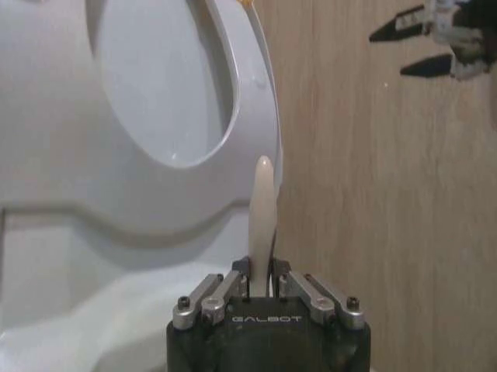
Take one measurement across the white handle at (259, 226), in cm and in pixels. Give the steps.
Physical size ~ 2.1 cm
Opposite edges: (248, 226), (276, 226)
Apparent size = 276 - 248 = 28 px
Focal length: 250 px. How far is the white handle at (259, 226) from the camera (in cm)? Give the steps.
Distance from the camera = focal length * physical size / apparent size = 250 * 2.1 / 28 = 18.8 cm
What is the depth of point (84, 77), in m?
0.254
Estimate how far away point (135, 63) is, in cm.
36.5
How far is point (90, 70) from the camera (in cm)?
25.9
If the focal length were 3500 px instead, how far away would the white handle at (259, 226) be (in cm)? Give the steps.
Distance from the camera = focal length * physical size / apparent size = 3500 * 2.1 / 28 = 262.5 cm
